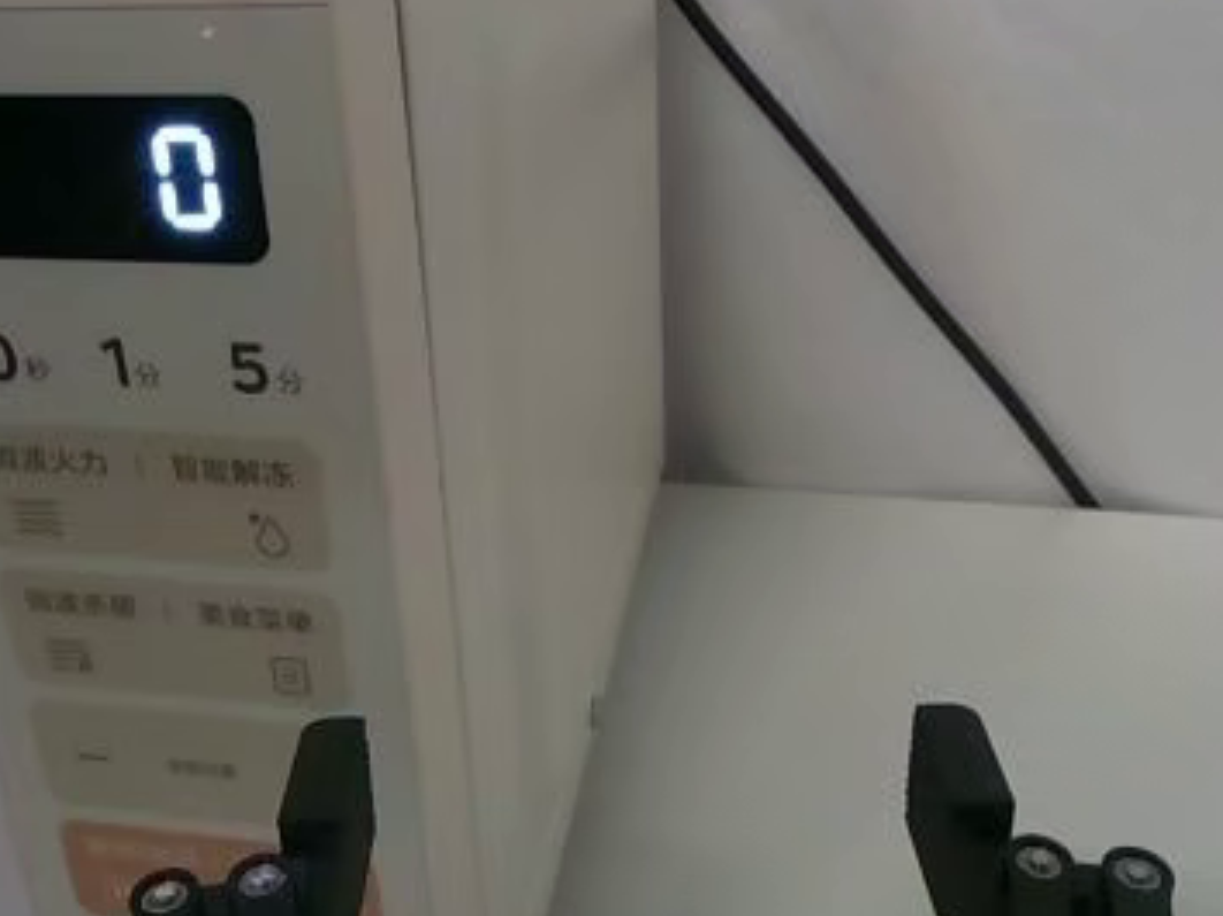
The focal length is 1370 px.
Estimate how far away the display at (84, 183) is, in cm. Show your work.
Actual size ~ 2.4 cm
Endpoints: (84, 95), (84, 260)
Size in pixels = 260 - 95 = 165 px
Distance = focal length * actual size / size in pixels = 1370 * 2.4 / 165 = 19.9 cm
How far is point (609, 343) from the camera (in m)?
0.373
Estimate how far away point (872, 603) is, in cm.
45.2
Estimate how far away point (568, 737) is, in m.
0.331
